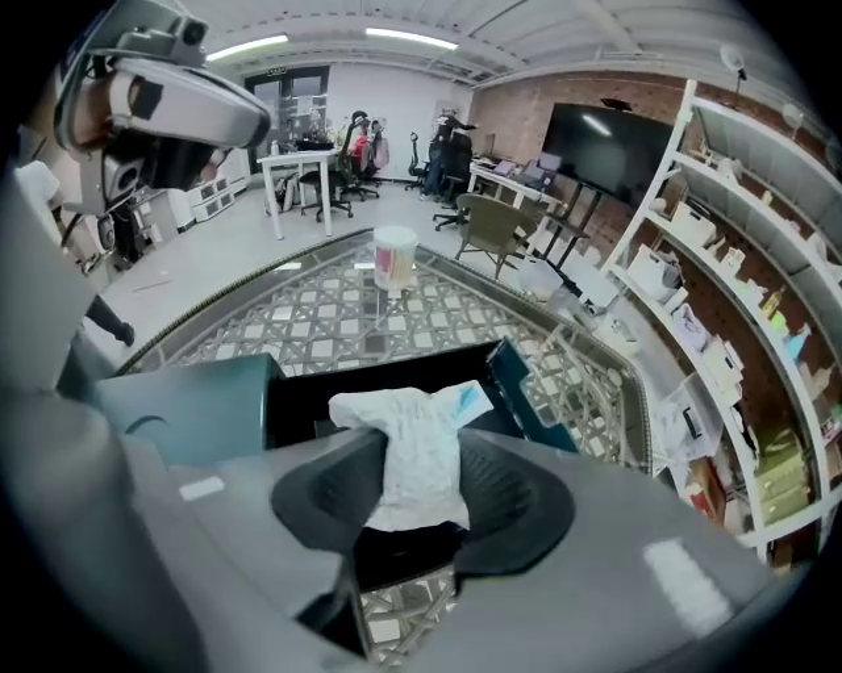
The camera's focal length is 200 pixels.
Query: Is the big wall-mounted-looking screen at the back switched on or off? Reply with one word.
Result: Off
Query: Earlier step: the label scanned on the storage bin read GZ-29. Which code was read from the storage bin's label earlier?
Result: GZ-29
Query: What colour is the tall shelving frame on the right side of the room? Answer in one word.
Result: White
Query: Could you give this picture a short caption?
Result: Robot gripper holding a white packet
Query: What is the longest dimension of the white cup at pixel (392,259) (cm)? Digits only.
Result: 8.7
